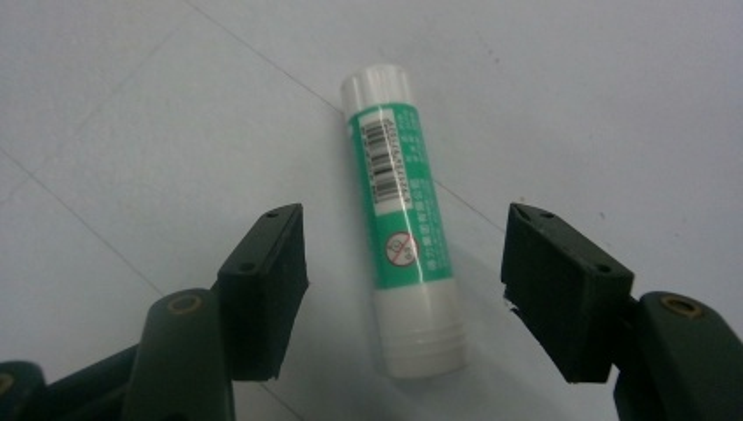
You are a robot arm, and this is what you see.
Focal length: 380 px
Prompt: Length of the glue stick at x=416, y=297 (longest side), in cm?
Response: approx. 9.9 centimetres

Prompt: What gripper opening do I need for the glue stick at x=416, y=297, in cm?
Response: approx. 2.2 centimetres

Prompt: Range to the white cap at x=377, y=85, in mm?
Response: approx. 124 millimetres

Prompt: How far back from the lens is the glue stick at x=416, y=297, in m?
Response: approx. 0.114 metres

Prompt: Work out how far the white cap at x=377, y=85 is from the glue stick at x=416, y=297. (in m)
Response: approx. 0.068 metres

